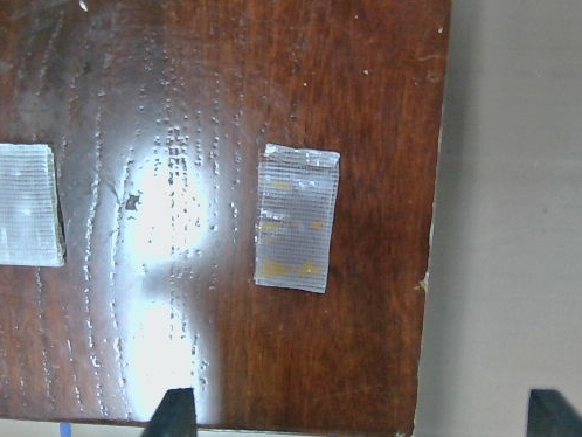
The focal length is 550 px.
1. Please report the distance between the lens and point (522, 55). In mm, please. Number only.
402
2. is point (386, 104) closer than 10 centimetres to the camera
No.
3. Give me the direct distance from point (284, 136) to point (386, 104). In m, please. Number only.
0.044
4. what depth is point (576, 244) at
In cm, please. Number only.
42.9
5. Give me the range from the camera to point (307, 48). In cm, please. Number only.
22.2
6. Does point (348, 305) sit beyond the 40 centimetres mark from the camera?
No.
